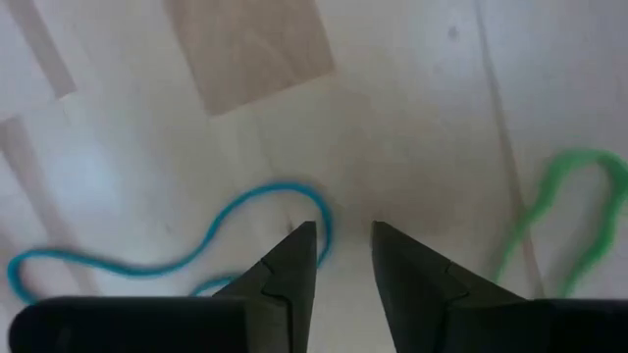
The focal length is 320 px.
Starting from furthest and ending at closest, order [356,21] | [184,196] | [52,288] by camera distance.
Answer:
[52,288], [184,196], [356,21]

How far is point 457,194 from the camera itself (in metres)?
0.104

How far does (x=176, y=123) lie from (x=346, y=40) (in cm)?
6.4

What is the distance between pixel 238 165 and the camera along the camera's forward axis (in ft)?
0.367

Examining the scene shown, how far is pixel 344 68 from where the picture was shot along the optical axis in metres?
0.099

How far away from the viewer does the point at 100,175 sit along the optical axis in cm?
12.1

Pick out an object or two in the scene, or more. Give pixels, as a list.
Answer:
- green rubber band (547, 194)
- teal rubber band (181, 263)

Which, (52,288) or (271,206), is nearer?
(271,206)

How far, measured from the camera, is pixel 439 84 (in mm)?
97

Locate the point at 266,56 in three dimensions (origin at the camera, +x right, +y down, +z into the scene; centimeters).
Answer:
(-1.5, -3.9, 10.1)

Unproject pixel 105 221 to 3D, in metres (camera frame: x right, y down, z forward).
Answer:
(-0.083, 0.017, 0.126)

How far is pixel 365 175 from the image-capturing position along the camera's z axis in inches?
4.20

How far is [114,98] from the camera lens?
0.367ft

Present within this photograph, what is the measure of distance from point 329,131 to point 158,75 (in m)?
0.061

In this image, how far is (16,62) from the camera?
0.372 feet

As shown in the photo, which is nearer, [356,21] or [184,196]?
[356,21]

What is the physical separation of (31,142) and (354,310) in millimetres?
140

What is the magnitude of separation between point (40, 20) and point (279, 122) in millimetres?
90
